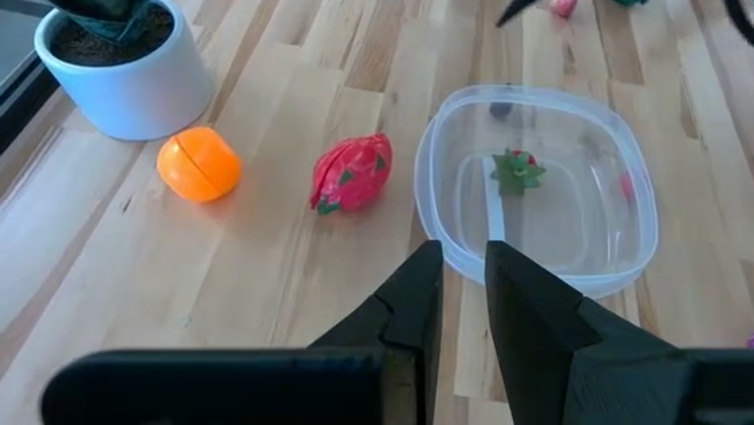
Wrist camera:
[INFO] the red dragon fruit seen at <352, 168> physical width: 5.4 centimetres.
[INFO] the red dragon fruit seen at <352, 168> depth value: 30.2 centimetres.
